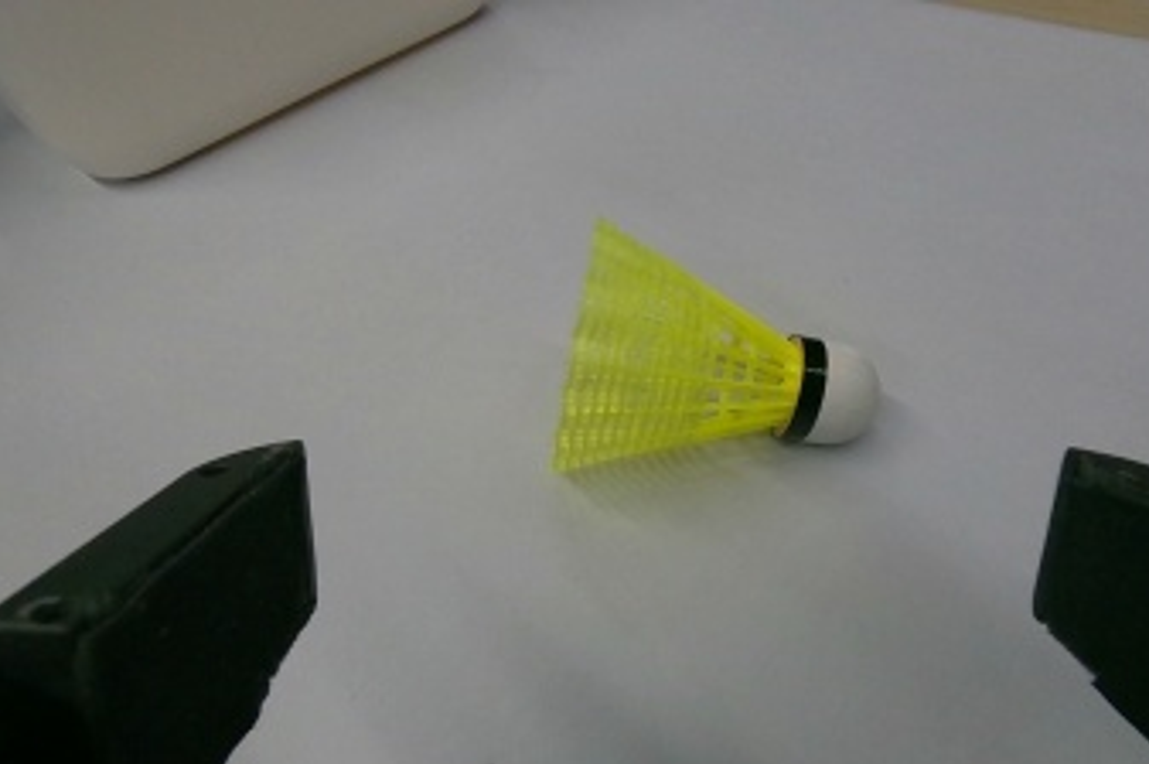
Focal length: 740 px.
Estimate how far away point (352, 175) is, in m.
0.324
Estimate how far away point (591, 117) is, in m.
0.328
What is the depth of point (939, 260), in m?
0.233
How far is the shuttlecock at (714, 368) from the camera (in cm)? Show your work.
Actual size ≈ 7.7 cm
Edges: (575, 344), (877, 398)
Apparent size = √((877 - 575)² + (398 - 344)²) = 307 px
Depth = focal length · actual size / apparent size = 740 · 7.7 / 307 = 18.6 cm
